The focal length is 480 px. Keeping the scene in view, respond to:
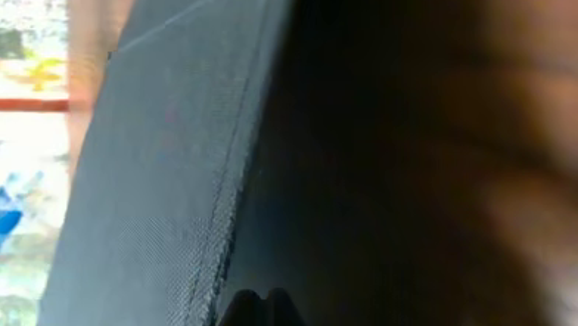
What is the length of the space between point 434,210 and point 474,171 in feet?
0.042

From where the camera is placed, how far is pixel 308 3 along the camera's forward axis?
0.133 meters

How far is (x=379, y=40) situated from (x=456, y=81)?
0.024 metres

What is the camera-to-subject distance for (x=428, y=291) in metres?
0.100

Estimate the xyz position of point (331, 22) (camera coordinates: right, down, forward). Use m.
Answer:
(0.011, -0.036, 0.125)

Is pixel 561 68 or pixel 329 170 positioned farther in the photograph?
pixel 329 170

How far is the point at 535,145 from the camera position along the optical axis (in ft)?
0.257

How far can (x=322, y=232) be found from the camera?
0.435 ft

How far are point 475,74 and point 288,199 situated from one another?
2.94 inches

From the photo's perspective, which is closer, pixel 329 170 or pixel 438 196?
pixel 438 196

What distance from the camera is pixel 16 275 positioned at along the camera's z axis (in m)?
0.906

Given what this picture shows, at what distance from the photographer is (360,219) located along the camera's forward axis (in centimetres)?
11.8

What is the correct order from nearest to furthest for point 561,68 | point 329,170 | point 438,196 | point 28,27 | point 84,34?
1. point 561,68
2. point 438,196
3. point 329,170
4. point 84,34
5. point 28,27

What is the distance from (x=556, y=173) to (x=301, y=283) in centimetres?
8.4

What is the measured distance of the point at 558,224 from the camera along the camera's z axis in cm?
7.6

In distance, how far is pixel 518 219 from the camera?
0.269 feet

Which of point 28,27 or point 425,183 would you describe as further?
point 28,27

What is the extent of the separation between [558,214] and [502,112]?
19 millimetres

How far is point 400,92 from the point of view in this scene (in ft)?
0.342

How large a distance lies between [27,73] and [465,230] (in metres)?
0.922

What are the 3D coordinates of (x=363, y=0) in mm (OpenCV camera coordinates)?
(17, -38, 113)

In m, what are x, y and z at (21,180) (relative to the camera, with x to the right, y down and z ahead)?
(-0.508, 0.034, 0.872)

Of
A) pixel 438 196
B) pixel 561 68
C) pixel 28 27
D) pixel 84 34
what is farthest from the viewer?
pixel 28 27
